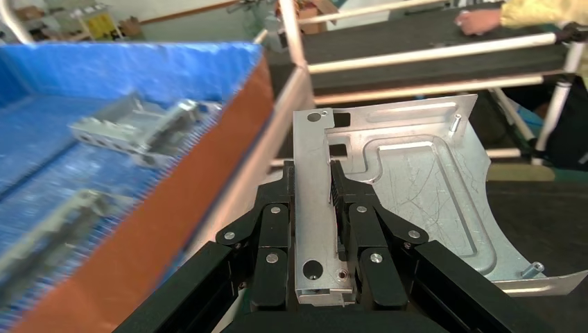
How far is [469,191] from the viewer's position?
7.21 inches

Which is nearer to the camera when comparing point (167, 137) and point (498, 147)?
point (167, 137)

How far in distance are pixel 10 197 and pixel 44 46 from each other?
0.978ft

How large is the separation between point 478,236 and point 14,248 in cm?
31.9

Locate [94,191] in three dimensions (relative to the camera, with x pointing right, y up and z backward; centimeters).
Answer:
(-18.5, -2.0, -27.6)

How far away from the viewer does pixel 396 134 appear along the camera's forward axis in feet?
0.71

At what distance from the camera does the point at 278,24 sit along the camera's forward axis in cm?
146.1

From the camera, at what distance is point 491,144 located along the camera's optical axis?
1.24m

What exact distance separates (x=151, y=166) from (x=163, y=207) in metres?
0.14

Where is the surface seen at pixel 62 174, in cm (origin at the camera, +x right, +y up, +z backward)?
(-27.0, -0.5, -34.7)

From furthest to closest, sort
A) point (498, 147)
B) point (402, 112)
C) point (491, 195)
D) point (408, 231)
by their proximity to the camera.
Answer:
point (498, 147) > point (491, 195) > point (402, 112) > point (408, 231)

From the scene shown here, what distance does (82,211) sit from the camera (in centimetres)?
26.3

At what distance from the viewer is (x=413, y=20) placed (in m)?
1.46

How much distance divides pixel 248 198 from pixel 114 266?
190 millimetres

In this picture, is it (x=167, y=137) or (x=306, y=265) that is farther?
(x=167, y=137)

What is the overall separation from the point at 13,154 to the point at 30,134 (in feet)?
0.17

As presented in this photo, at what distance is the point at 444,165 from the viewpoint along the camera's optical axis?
0.652 feet

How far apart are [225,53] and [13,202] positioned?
287 mm

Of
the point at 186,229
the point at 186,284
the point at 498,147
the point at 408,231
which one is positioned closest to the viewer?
the point at 186,284

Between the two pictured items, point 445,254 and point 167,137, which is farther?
point 167,137

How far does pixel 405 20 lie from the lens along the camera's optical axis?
1.48 meters

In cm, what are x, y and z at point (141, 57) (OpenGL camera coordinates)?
(-22.3, 16.5, -43.6)

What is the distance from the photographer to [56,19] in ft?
11.61
